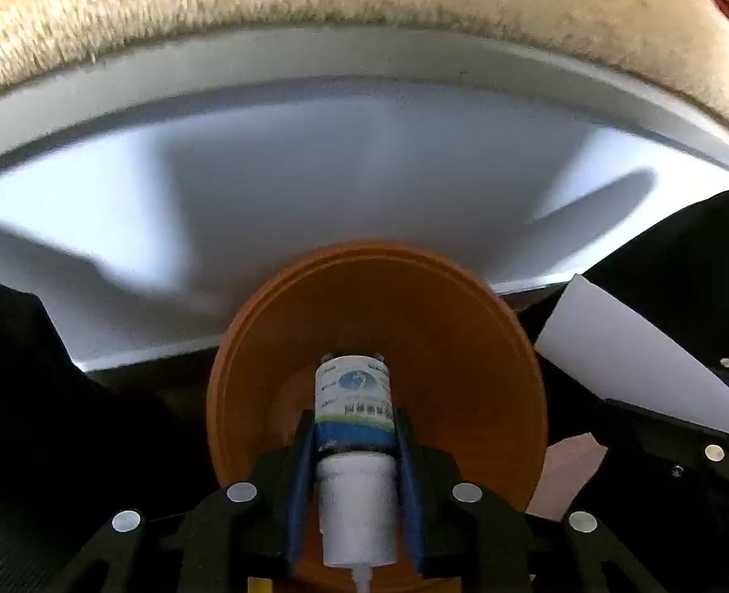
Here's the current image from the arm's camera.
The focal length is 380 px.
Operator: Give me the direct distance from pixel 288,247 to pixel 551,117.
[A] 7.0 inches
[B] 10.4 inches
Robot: A
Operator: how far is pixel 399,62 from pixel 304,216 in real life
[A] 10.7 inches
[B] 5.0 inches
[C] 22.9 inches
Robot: B
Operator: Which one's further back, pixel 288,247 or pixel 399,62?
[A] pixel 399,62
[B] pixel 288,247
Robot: B
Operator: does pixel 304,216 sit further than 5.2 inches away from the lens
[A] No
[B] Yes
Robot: B
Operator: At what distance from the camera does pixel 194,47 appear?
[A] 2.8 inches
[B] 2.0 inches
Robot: A
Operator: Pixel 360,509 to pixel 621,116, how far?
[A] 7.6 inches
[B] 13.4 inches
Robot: A
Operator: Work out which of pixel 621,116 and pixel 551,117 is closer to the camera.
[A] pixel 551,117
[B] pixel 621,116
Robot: B
